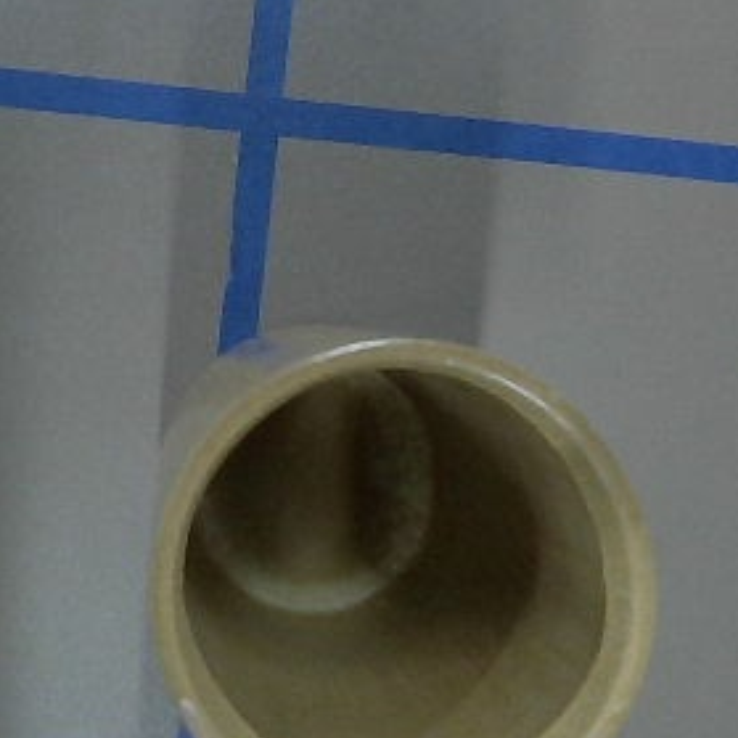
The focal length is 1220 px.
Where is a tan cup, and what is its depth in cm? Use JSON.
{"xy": [408, 593], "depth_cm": 30.2}
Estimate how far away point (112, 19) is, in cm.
32.0
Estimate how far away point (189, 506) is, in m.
0.195
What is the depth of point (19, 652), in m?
0.323
